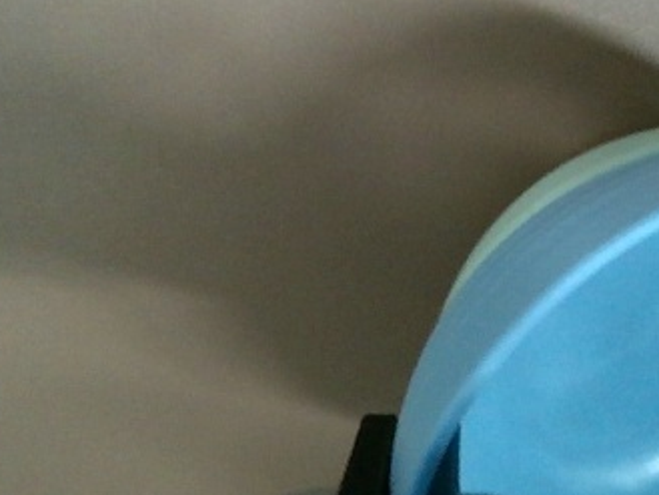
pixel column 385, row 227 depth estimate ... 211 mm
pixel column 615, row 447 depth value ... 197 mm
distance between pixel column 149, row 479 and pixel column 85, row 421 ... 29 mm
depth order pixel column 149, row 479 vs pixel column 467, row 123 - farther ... pixel column 149, row 479
